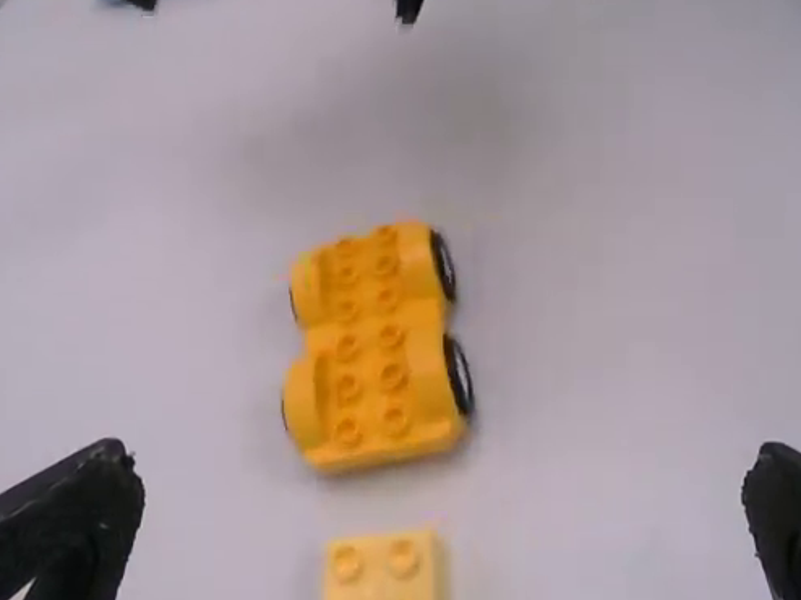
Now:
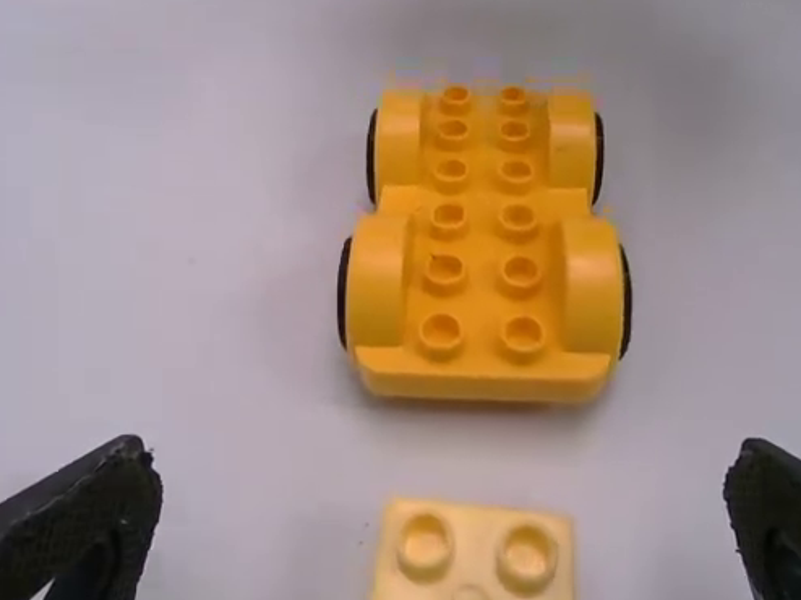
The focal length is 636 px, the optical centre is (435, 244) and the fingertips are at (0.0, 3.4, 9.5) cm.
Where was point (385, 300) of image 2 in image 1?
[308, 419]
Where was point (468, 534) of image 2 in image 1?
[369, 552]
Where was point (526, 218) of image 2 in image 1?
[392, 332]
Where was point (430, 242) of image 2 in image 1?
[338, 366]
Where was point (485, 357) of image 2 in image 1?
[377, 438]
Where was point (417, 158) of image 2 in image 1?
[321, 304]
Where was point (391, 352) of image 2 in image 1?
[321, 449]
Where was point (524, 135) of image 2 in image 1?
[389, 266]
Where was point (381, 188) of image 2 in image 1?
[305, 332]
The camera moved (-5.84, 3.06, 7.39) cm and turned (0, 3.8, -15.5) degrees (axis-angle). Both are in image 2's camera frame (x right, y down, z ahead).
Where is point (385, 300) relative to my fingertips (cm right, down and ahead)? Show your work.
Same point in image 1: (308, 419)
Lens distortion: small
With the camera's turn undone = (308, 419) rotated by (0, -3.8, 15.5) degrees = (221, 375)
Parallax in x = 221 - 385 = -164 px
Pixels from centre = 221 - 435 = -214 px
Depth = (focal length × move right - pixels from centre × move ahead) / parallax = (636 × (-5.84) - (-214) × 7.39) / (-164) = (-3714.24 - (-1581.46)) / (-164) = -2132.78 / (-164) = 13.0 cm
Right of the camera = (x - centre x) × depth / focal length = (385 - 435) × 13.0 / 636 = -1.0 cm
Down from the camera = (y - centre y) × depth / focal length = (300 - 244) × 13.0 / 636 = 1.1 cm
Offset = (right, down, depth) - fingertips = (-1.0, 1.1, 13.0) - (0.0, 3.4, 9.5) = (-1.0, -2.3, 3.5) cm
Between the fingers? no
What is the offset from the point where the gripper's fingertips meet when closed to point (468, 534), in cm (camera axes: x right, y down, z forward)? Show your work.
Same point in image 1: (369, 552)
Lens distortion: small
With the camera's turn undone = (369, 552) rotated by (0, -3.8, 15.5) degrees = (245, 521)
Parallax in x = 245 - 468 = -223 px
Pixels from centre = 245 - 435 = -190 px
Depth = (focal length × move right - pixels from centre × move ahead) / parallax = (636 × (-5.84) - (-190) × 7.39) / (-223) = (-3714.24 - (-1404.1)) / (-223) = -2310.14 / (-223) = 10.4 cm
Right of the camera = (x - centre x) × depth / focal length = (468 - 435) × 10.4 / 636 = 0.5 cm
Down from the camera = (y - centre y) × depth / focal length = (534 - 244) × 10.4 / 636 = 4.7 cm
Offset = (right, down, depth) - fingertips = (0.5, 4.7, 10.4) - (0.0, 3.4, 9.5) = (0.5, 1.3, 0.9) cm
Between the fingers? maybe
